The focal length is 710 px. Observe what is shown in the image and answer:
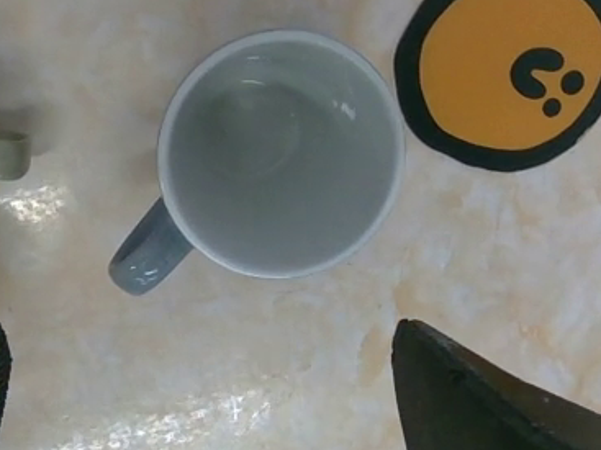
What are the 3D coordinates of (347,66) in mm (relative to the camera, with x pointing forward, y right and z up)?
(198, 12, 43)

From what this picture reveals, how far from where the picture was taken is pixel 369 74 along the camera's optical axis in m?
0.20

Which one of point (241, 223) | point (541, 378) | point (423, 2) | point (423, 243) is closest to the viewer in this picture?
point (241, 223)

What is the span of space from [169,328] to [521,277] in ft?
0.50

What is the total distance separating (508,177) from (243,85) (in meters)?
0.12

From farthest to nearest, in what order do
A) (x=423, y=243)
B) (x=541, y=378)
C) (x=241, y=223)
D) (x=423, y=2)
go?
(x=541, y=378)
(x=423, y=243)
(x=423, y=2)
(x=241, y=223)

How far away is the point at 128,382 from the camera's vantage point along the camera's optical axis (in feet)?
0.96

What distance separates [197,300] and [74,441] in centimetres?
8.3

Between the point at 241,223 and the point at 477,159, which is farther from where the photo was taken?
the point at 477,159

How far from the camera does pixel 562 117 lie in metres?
0.30

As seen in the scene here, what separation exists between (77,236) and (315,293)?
3.99 inches

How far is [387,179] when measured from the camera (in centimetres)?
20.4

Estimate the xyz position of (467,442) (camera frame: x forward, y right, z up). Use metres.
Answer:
(0.112, 0.025, -0.033)

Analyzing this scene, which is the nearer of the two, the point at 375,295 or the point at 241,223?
the point at 241,223

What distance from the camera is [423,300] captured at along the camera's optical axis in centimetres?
31.1

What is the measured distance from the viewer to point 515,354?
32.6 centimetres

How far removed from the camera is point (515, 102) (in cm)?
29.7

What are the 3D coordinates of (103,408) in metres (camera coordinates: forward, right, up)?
(0.293, -0.085, -0.079)

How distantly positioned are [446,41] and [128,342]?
17.5 cm

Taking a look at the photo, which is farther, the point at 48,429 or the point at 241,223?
the point at 48,429

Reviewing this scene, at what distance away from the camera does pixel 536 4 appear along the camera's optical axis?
0.953ft

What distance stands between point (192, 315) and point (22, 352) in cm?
7.3

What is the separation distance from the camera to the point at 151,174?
276 mm
